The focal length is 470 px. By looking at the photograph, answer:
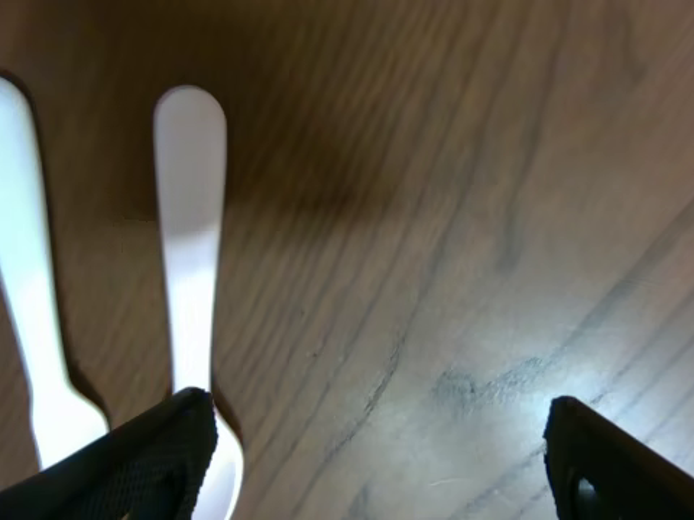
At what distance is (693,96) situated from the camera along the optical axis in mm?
151

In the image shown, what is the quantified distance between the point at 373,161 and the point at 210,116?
5.6 cm

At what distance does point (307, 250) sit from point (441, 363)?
2.51 inches

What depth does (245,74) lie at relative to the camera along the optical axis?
0.156 meters

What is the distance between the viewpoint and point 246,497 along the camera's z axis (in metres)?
0.182

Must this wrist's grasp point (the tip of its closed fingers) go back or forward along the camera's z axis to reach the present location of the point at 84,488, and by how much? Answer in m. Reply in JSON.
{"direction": "back", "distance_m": 0.033}

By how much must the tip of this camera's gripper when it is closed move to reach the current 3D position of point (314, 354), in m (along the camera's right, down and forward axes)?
(-0.018, 0.000, 0.077)

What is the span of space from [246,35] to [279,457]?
0.150 m

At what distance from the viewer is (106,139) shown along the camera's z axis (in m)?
0.161

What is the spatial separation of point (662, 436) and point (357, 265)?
136mm

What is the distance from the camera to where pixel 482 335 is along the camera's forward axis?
16.8 cm

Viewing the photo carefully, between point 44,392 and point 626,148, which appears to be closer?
point 626,148

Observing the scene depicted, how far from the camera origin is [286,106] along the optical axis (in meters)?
0.157

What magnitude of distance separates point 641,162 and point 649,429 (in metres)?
0.102

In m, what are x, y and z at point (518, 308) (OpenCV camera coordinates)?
(0.062, 0.018, 0.166)

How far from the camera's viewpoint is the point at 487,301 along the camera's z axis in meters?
0.166

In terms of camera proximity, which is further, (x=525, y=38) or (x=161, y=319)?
(x=161, y=319)

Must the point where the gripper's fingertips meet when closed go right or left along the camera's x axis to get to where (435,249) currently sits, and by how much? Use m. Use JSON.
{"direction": "right", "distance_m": 0.025}

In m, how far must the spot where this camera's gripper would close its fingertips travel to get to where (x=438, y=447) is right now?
0.094

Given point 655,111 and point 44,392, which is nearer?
point 655,111

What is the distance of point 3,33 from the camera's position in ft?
0.513

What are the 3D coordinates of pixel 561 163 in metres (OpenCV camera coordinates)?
(0.074, -0.033, 0.157)

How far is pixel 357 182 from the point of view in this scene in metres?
0.161

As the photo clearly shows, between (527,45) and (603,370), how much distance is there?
120 millimetres

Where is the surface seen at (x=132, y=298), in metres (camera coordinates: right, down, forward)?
(-0.075, 0.014, 0.170)
